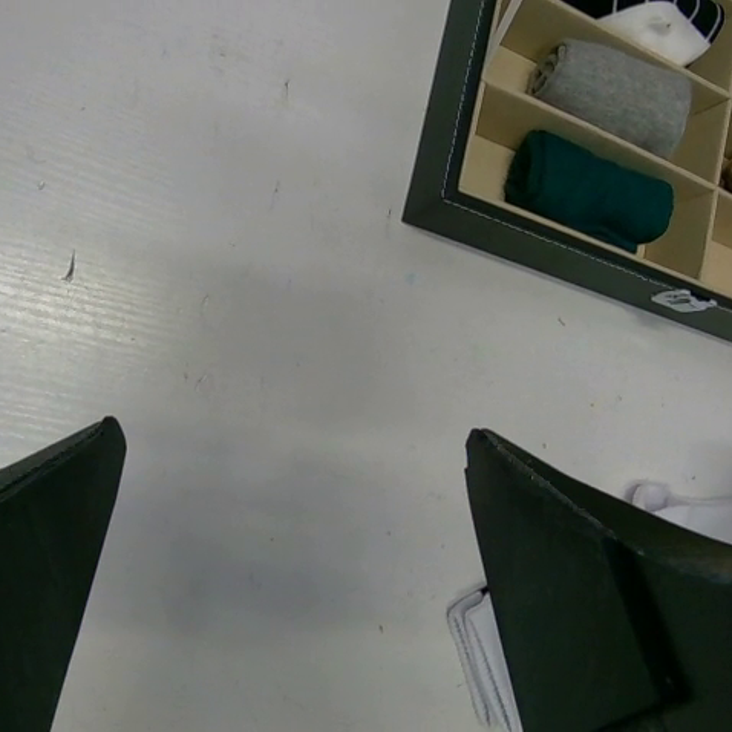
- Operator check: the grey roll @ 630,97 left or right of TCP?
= right
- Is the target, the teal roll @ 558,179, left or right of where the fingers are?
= right
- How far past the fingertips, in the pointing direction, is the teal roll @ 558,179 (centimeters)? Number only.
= 19.5
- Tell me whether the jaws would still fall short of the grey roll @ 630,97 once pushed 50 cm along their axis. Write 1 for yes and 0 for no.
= 0
